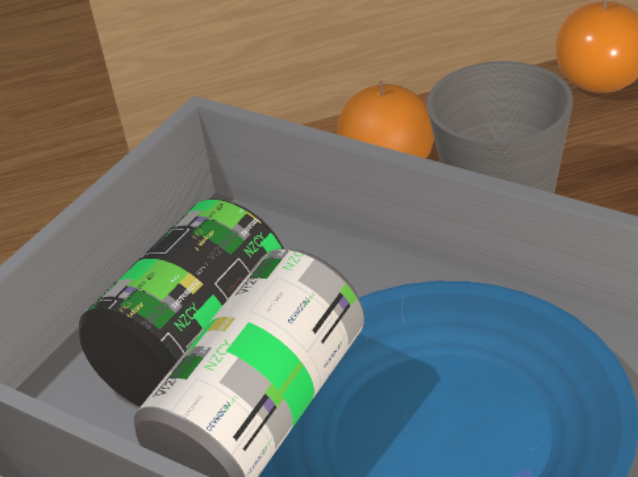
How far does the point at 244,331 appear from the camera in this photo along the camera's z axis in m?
0.588

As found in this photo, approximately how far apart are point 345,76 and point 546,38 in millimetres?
198

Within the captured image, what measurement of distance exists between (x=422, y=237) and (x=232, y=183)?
0.477ft

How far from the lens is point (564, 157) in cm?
81.9

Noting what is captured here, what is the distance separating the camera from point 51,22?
2.461 meters

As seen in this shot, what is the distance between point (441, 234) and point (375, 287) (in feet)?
0.169

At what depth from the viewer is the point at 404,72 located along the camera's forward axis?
1099 millimetres

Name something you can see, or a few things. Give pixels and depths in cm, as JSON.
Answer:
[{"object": "plate", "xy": [457, 418], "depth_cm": 64.1}, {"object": "can", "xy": [253, 369], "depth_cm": 57.7}, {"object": "cup", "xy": [501, 116], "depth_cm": 77.0}]

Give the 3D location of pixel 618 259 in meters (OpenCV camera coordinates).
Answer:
(0.166, 0.012, 0.660)

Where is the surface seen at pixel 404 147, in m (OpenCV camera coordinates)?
(0.056, -0.059, 0.783)

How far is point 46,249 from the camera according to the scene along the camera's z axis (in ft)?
2.263

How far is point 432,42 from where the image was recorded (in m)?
1.088

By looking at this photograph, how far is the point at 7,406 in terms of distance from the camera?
0.594 meters

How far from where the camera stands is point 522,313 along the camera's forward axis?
0.677m
